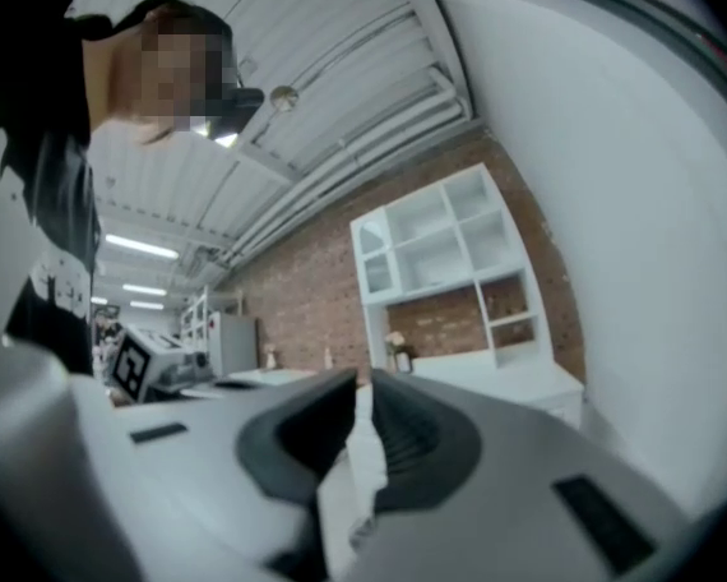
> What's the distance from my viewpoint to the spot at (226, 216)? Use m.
~2.238 m
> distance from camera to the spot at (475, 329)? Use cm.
~115.2 cm
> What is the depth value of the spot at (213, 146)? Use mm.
~1218 mm
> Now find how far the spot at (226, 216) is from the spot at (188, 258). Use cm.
~189.6 cm
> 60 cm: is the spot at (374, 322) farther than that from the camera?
Yes
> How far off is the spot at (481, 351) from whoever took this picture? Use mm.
~1049 mm
